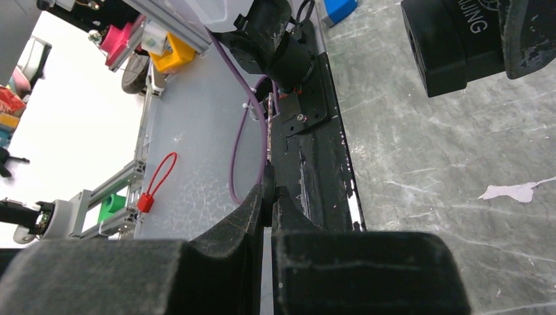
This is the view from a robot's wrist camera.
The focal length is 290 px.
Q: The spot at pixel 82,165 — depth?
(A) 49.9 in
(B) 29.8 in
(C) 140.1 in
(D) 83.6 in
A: D
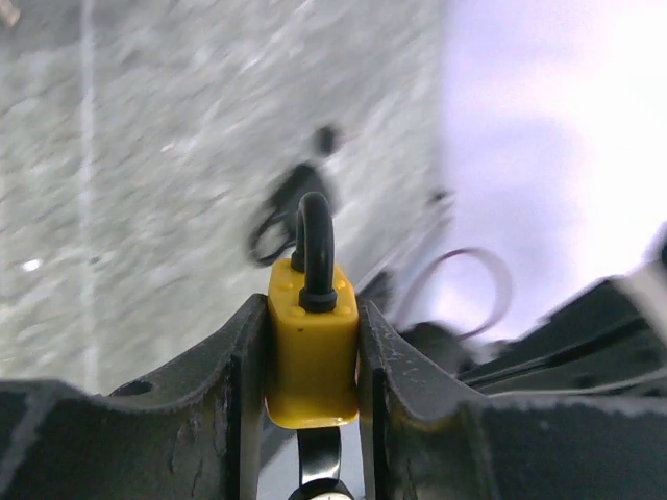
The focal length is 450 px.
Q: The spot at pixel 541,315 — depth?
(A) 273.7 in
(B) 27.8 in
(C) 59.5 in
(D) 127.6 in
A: B
